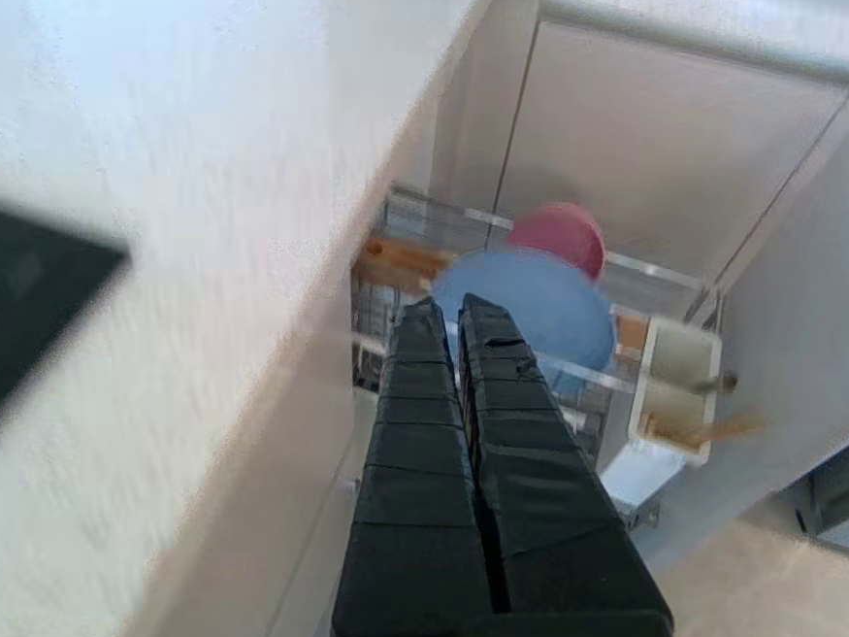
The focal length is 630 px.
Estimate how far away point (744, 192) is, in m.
0.730
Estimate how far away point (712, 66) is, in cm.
62.8
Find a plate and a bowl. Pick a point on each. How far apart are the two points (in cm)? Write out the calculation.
Plate: at (537, 306), depth ≈ 62.8 cm
Bowl: at (562, 238), depth ≈ 69.1 cm
Gap in the image plane ≈ 8.9 cm
Depth gap = 69.1 - 62.8 = 6.3 cm
Total distance = √(gap in the image plane² + depth gap²) = √(8.9² + 6.3²) = 10.9 cm
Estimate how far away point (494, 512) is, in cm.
7.9
